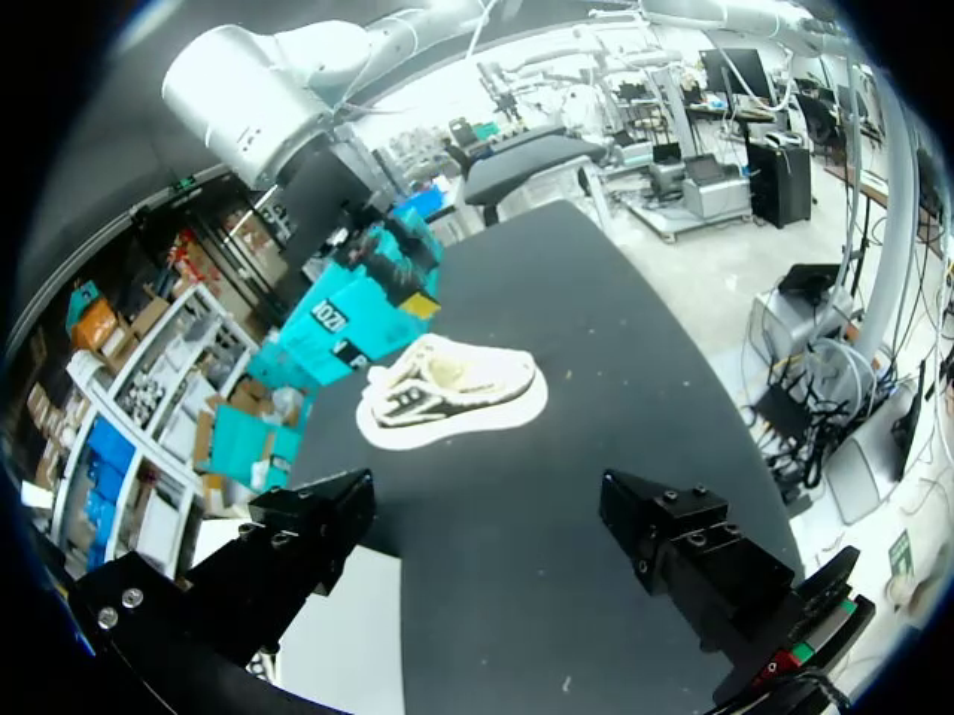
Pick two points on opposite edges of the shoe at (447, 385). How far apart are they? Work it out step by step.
Real size ≈ 12.3 cm
Edge pixels: (437, 335), (458, 434)
Size in the image = √((458 - 437)² + (434 - 335)²) = 101 px
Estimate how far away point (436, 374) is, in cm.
36.5
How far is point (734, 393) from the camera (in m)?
0.800
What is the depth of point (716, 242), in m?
1.373
